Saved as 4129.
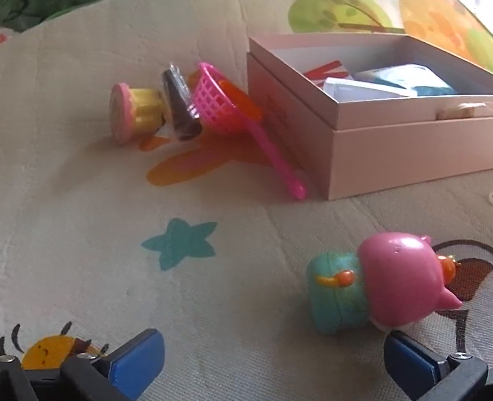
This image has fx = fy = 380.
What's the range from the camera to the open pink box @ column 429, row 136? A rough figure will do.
~24 centimeters
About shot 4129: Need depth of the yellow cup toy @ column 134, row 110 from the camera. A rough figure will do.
~31 centimeters
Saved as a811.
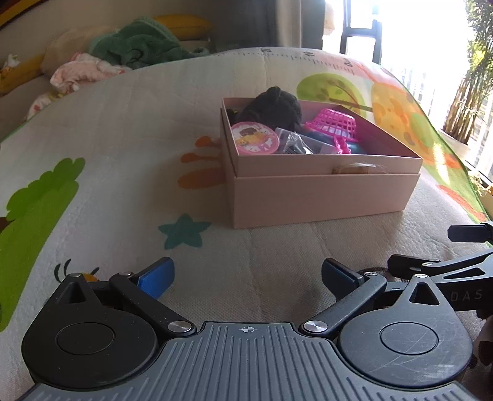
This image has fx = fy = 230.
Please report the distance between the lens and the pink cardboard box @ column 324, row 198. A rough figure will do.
~19 centimeters
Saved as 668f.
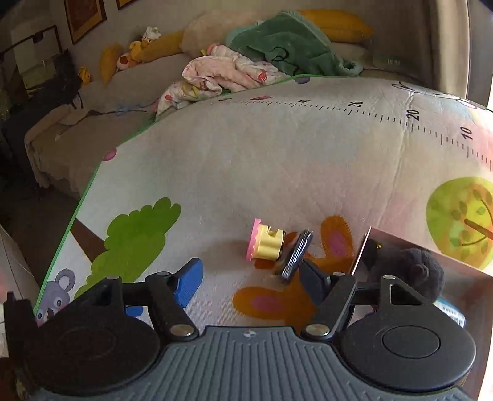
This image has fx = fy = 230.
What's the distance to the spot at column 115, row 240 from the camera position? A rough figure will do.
~36 centimeters
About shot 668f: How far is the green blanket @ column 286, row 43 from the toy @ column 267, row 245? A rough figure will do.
~72 centimeters
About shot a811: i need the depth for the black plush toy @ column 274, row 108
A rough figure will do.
~27 centimeters
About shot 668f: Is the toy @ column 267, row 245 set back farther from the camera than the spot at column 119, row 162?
No
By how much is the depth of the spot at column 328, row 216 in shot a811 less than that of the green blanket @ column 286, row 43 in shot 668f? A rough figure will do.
43 centimeters
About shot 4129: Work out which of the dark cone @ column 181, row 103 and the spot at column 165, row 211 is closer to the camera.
The spot at column 165, row 211
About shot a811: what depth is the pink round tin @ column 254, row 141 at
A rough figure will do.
~24 centimeters
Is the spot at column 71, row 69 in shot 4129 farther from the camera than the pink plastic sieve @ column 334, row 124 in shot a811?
Yes
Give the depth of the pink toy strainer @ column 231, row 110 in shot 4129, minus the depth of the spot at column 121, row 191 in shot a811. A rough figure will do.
5 centimeters
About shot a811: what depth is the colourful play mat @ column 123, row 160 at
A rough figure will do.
~29 centimeters
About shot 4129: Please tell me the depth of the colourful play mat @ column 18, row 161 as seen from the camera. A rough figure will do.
~33 centimeters
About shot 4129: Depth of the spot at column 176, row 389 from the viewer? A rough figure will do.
~15 centimeters
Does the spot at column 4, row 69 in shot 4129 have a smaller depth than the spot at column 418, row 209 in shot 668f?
No
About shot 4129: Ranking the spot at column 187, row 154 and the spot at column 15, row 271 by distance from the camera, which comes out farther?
The spot at column 187, row 154
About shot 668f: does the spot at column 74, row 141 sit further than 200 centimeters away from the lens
No
